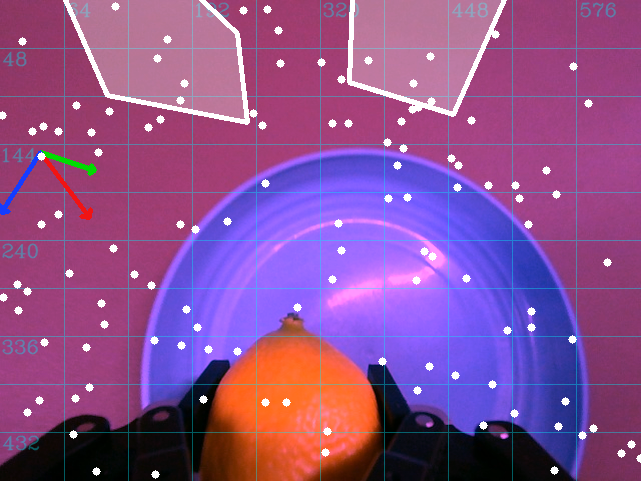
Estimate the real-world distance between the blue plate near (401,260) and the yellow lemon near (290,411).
0.108m.
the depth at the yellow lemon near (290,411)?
0.115m.
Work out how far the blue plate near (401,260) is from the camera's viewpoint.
0.201m.
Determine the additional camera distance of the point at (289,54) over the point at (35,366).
0.065m.
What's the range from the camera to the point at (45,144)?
0.191m.
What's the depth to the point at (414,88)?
0.239m.
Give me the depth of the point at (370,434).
0.118m.
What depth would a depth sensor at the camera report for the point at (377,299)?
0.195m.
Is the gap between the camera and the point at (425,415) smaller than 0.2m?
Yes.
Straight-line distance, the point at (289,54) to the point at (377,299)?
0.152m.
